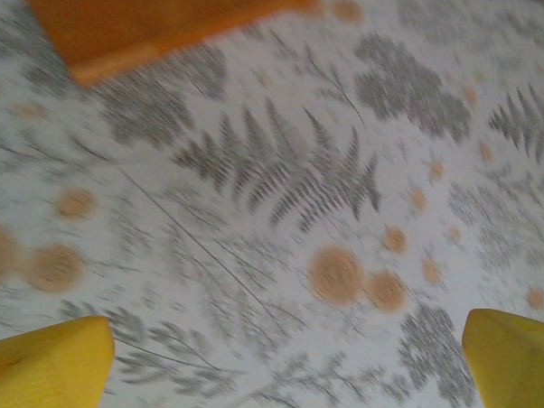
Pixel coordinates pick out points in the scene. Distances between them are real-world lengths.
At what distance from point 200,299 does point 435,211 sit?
197 millimetres

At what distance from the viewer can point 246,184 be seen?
0.249m

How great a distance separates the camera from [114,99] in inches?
9.49

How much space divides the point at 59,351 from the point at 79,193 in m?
0.166

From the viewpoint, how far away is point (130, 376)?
0.201m

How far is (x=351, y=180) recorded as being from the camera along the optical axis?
27.2cm

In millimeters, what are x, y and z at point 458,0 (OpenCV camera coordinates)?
(198, -217, 364)

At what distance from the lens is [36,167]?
21.8 cm

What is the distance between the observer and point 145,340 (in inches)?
8.17

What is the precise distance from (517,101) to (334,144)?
8.60 inches

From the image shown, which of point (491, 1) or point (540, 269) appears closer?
point (540, 269)

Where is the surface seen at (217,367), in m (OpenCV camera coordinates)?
(-0.033, 0.099, 0.213)

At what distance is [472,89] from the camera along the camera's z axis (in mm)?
334

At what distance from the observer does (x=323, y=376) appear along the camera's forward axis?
227 mm

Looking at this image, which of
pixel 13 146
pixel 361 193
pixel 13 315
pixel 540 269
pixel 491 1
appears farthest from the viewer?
pixel 491 1

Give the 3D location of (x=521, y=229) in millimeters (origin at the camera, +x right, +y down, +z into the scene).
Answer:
(221, 23, 303)

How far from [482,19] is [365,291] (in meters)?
0.326

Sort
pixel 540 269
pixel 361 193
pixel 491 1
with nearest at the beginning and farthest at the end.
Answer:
pixel 361 193 < pixel 540 269 < pixel 491 1

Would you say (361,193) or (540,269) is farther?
(540,269)

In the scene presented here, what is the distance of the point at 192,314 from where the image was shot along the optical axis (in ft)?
0.714

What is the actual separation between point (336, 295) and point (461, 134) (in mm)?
193

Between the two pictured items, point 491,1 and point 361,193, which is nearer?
point 361,193

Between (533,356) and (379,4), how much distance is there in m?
0.349
